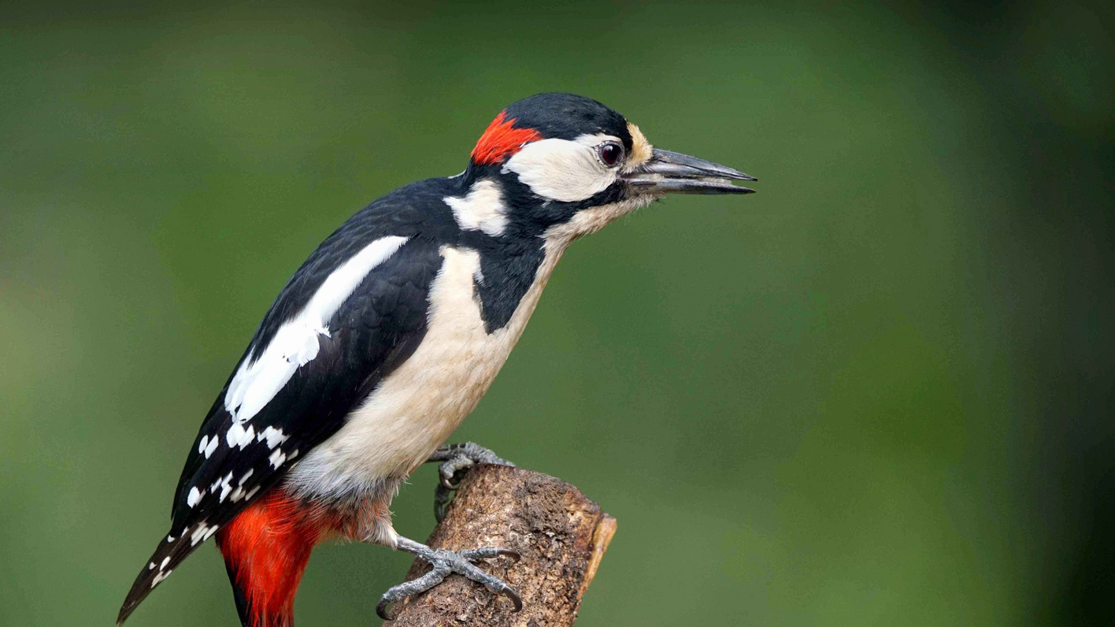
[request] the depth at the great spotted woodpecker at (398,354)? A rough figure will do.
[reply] 34cm, roughly.
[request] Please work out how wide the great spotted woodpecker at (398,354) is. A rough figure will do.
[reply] Close to 7cm.
